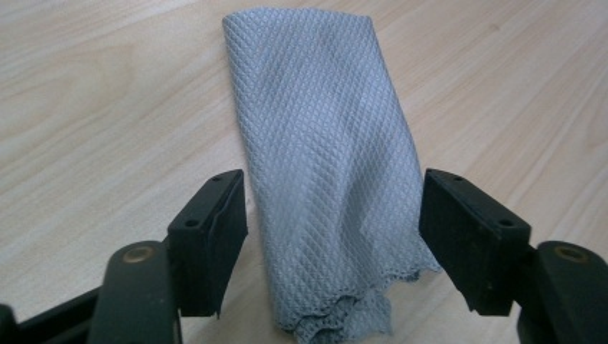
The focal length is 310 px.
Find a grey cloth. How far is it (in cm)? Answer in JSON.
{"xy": [326, 165], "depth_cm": 12.3}
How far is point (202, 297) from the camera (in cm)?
6.6
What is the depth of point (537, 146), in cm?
15.9
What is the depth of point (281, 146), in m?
0.126
